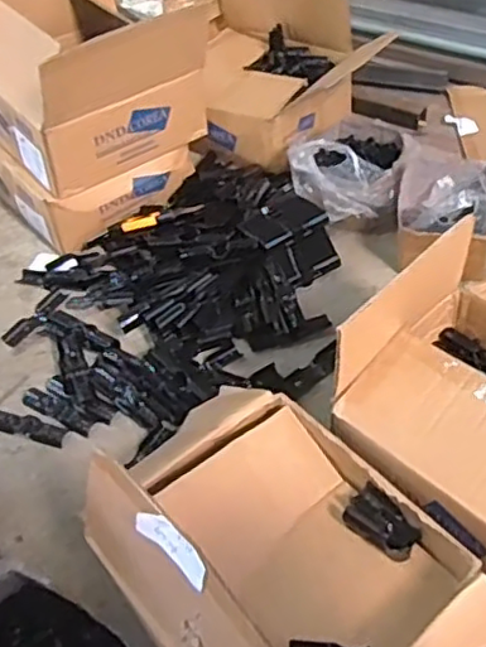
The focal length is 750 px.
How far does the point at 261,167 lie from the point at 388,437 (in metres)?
0.736

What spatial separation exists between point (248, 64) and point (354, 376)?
33.33 inches

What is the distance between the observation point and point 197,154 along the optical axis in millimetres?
1496

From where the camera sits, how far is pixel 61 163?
1.198 metres

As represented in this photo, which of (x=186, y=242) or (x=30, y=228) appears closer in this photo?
(x=186, y=242)

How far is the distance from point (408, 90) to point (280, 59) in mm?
291

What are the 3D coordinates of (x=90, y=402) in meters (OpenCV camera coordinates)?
(-0.222, 0.115, 1.104)

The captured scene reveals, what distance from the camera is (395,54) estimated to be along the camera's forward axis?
1602mm

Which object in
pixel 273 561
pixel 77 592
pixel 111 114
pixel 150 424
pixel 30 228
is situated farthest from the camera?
pixel 30 228

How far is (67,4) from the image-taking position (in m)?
1.318

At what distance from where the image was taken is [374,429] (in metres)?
0.865

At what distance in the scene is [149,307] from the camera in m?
1.159

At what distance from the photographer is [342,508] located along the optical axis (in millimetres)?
868

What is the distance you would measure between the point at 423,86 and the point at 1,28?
0.860m

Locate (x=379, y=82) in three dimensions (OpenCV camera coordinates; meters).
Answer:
(0.291, -0.514, 1.567)

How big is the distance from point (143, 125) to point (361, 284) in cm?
45.6

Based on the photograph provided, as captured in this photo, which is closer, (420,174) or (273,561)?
(273,561)

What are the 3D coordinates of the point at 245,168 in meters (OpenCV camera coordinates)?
(0.005, -0.295, 1.411)

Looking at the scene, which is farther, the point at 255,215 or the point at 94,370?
the point at 255,215

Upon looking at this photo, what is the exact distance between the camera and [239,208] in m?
1.285

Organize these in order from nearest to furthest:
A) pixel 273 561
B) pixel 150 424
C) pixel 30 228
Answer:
pixel 273 561, pixel 150 424, pixel 30 228

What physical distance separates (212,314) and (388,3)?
101.7 centimetres

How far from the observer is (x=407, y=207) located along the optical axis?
1315 mm
